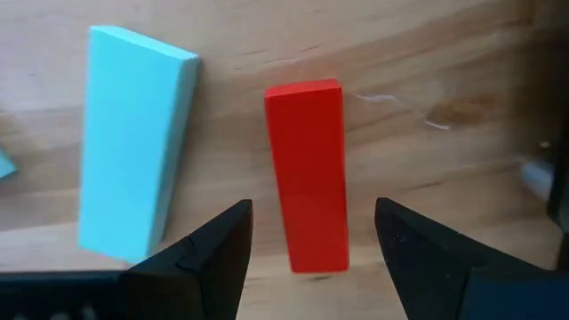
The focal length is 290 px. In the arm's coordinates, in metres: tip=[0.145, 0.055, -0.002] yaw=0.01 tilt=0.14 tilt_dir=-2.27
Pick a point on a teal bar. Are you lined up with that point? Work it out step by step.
Teal bar: pixel (133, 141)
Where the gripper would land: (318, 209)
Offset right in the image ≈ -0.068 m
Offset up in the image ≈ 0.025 m
Image right, in the arm's axes = (cos(yaw), sin(yaw)) = (cos(0.01), sin(0.01)) = (1.000, 0.010)
Image up, in the arm's axes = (-sin(yaw), cos(yaw)) = (-0.010, 1.000)
Move = offset right * image right + offset up * image up = -0.068 * (1.000, 0.010) + 0.025 * (-0.010, 1.000) = (-0.068, 0.024) m
Target = tip + move = (0.145, 0.055) + (-0.068, 0.024) = (0.077, 0.079) m
Distance to move = sqrt((-0.068)^2 + 0.024^2) = 0.072 m
Lined up (within 0.02 m)? 0.072 >= 0.02, so no
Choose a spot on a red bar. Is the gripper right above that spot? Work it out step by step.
Red bar: pixel (306, 169)
Where the gripper would land: (318, 209)
Offset right in the image ≈ -0.005 m
Offset up in the image ≈ 0.016 m
Image right, in the arm's axes = (cos(yaw), sin(yaw)) = (cos(0.01), sin(0.01)) = (1.000, 0.010)
Image up, in the arm's axes = (-sin(yaw), cos(yaw)) = (-0.010, 1.000)
Move = offset right * image right + offset up * image up = -0.005 * (1.000, 0.010) + 0.016 * (-0.010, 1.000) = (-0.005, 0.016) m
Target = tip + move = (0.145, 0.055) + (-0.005, 0.016) = (0.140, 0.071) m
Distance to move = sqrt((-0.005)^2 + 0.016^2) = 0.017 m
Lined up (within 0.02 m)? 0.017 < 0.02, so yes
